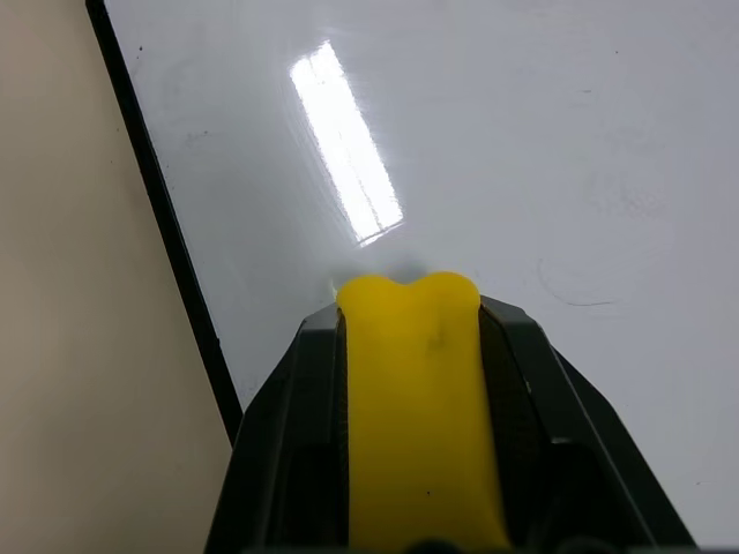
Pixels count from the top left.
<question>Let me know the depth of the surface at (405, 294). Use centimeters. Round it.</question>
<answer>The depth is 9cm.</answer>
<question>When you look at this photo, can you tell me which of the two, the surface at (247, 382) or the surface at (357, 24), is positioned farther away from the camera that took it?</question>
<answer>The surface at (357, 24) is farther.</answer>
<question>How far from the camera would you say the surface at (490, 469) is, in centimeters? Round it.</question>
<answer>About 7cm.</answer>
